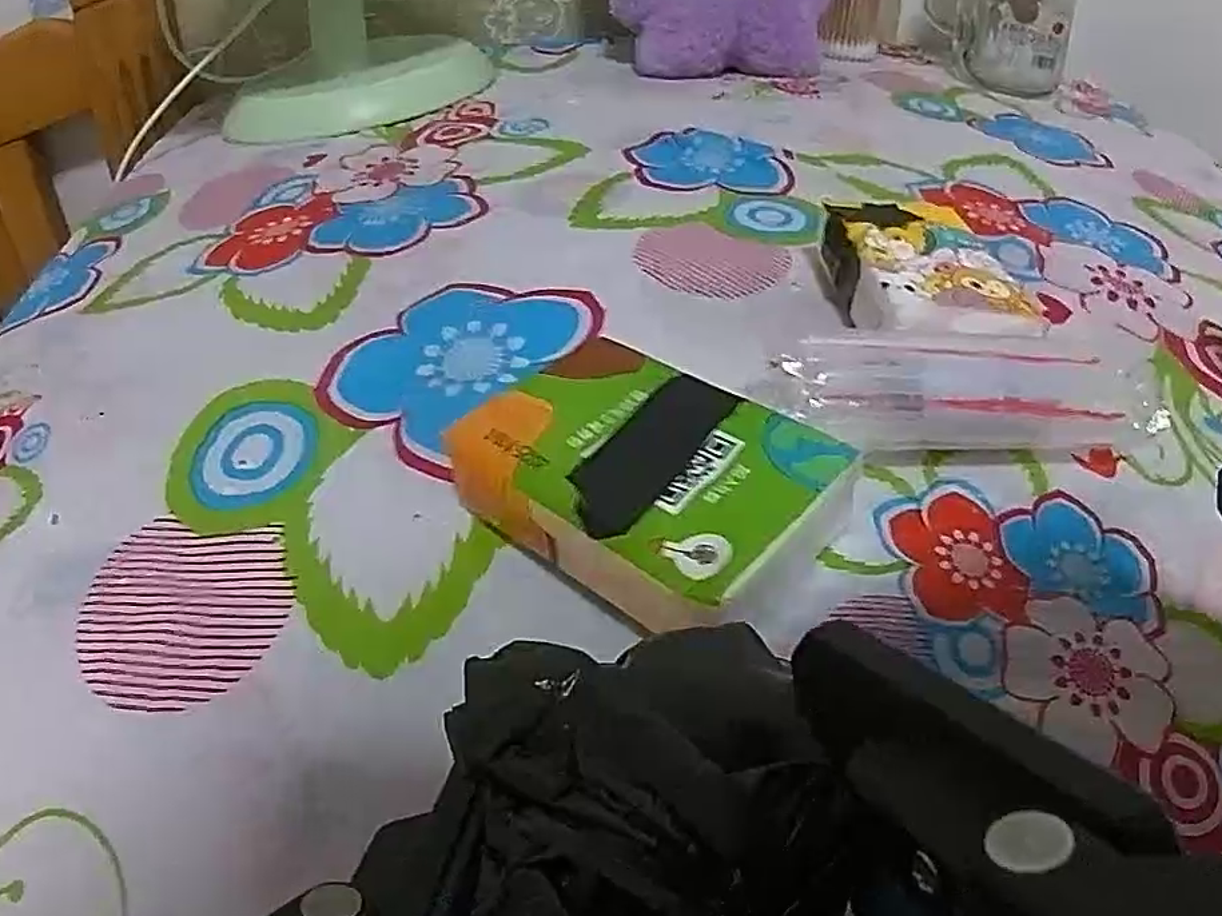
Suppose the photo is turned upside down. Does the green tissue pack at (648, 489) end up nearer the top than the cartoon pack at (928, 269)?

Yes

False or true: from the camera, it is false that the cartoon pack at (928, 269) is left of the green tissue pack at (648, 489)?

True

Is pulling the cartoon pack at (928, 269) to the left in the photo a way to move it away from the green tissue pack at (648, 489)?

No

